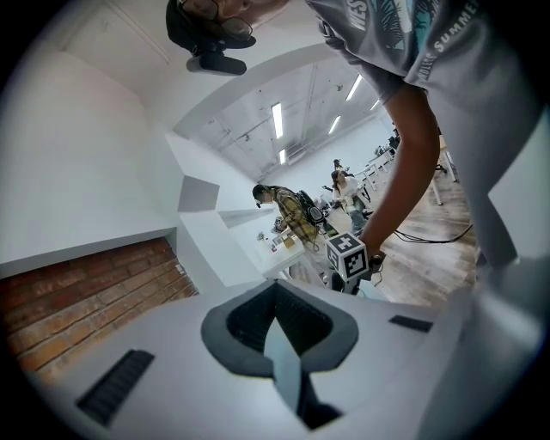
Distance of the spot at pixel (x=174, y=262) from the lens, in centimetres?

Maybe 62.6 centimetres.

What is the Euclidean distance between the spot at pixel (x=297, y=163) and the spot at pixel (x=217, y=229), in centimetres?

~460.3 centimetres

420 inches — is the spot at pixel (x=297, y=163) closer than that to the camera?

Yes.

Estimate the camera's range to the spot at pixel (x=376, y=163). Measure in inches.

Estimated at 156.0 inches.

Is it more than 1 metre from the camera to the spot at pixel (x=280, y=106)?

Yes.

